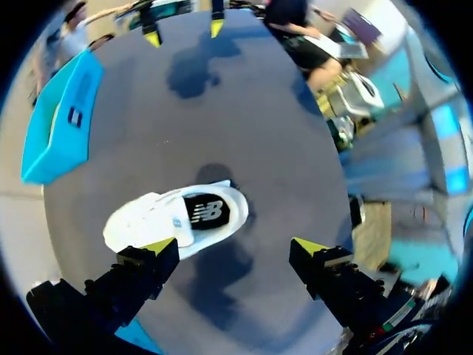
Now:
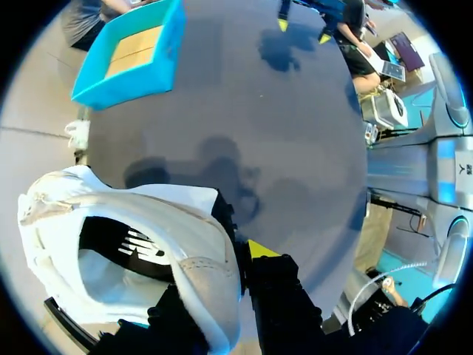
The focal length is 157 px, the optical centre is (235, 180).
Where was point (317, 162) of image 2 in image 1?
[263, 208]
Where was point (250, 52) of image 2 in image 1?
[159, 85]
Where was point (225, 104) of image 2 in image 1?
[132, 165]
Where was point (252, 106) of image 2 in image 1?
[160, 158]
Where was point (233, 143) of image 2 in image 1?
hidden
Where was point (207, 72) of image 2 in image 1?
[115, 129]
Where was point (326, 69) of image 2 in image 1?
[261, 72]
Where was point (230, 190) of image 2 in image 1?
hidden
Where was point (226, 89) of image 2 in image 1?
[132, 145]
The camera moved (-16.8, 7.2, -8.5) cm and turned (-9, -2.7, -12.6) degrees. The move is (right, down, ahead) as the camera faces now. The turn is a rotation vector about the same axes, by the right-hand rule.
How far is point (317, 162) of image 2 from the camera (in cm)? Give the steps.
In image 1: (263, 208)
Lens distortion: too large to triangulate
Depth ≈ 39.8 cm
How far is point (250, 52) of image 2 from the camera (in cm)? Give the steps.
In image 1: (159, 85)
Lens distortion: too large to triangulate
Depth ≈ 36.2 cm
